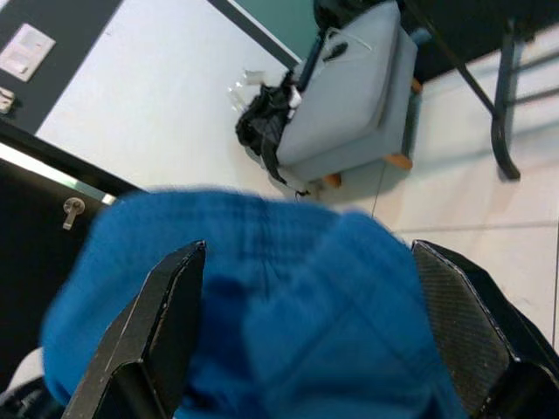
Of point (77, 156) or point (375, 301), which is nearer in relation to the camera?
point (375, 301)

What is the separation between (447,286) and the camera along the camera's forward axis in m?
0.093

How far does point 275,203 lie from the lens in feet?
0.488

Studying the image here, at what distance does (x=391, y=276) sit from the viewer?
119 mm

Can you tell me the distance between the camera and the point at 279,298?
11.9cm

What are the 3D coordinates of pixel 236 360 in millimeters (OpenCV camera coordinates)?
(-13, 49, 109)

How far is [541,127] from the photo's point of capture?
2.913ft

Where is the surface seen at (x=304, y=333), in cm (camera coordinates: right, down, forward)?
(0.8, 4.2, 11.2)

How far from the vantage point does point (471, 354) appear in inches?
3.17

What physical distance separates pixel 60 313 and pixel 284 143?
1.060 metres

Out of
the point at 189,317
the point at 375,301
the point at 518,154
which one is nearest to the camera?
the point at 189,317

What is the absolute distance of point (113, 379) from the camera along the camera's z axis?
0.066 meters

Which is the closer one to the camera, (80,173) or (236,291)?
(236,291)

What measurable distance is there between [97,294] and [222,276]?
0.136 feet

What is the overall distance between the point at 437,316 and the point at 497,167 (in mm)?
989

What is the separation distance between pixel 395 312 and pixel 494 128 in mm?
929

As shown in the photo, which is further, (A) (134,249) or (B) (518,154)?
(B) (518,154)

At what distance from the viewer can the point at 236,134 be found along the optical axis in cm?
126.2

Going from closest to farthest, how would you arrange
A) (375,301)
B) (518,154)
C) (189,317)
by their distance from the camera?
(189,317), (375,301), (518,154)

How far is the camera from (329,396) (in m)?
0.112

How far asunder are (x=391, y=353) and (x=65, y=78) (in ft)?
3.977

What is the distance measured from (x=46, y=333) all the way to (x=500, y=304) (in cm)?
13.5

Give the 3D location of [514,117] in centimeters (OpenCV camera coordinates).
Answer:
(63.0, -23.1, 94.0)
